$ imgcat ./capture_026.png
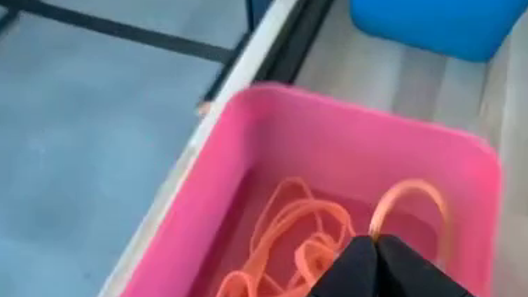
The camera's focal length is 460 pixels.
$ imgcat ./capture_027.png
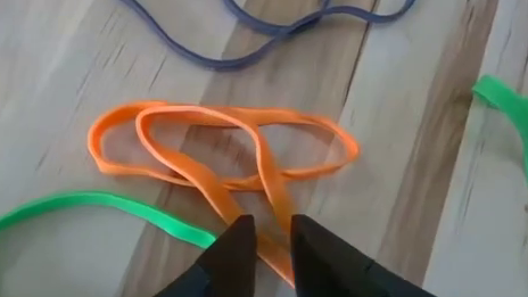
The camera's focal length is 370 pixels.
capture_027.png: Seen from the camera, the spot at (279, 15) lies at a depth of 0.13m.
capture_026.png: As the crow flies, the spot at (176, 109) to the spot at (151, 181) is 0.26m.
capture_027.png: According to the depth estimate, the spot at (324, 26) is 0.13m from the camera.
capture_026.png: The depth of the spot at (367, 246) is 0.10m.
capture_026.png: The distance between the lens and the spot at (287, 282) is 0.22m.
